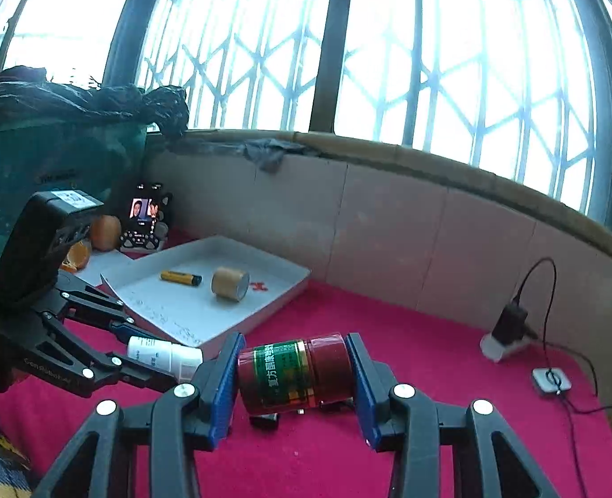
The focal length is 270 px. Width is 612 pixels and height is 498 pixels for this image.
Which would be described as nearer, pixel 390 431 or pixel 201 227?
pixel 390 431

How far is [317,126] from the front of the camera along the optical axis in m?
0.626

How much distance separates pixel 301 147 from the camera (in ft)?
1.768

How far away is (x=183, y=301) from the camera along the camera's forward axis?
0.415 metres

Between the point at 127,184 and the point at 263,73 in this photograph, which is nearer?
the point at 127,184

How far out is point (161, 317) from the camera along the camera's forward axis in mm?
361

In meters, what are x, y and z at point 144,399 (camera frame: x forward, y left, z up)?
(0.225, 0.174, -0.160)

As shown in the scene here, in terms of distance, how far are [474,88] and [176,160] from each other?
0.824 metres

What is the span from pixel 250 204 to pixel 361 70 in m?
0.482

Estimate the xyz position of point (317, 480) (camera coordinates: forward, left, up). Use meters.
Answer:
(0.181, -0.013, -0.206)

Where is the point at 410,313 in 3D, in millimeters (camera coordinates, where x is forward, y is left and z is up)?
(499, -205, -123)

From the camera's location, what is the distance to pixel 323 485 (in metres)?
0.176

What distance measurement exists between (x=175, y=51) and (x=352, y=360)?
124.6 centimetres

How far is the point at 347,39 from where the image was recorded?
0.539 metres

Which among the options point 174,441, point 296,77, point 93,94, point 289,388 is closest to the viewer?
point 174,441

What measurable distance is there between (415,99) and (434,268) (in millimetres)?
411

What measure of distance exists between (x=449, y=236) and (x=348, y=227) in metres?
0.197

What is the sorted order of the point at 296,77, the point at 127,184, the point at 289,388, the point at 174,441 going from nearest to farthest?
the point at 174,441, the point at 289,388, the point at 127,184, the point at 296,77

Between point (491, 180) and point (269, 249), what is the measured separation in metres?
0.498

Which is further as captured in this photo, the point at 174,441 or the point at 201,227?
the point at 201,227

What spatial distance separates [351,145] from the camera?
52.4cm

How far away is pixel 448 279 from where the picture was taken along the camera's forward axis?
0.477 m

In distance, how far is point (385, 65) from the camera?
0.599 meters
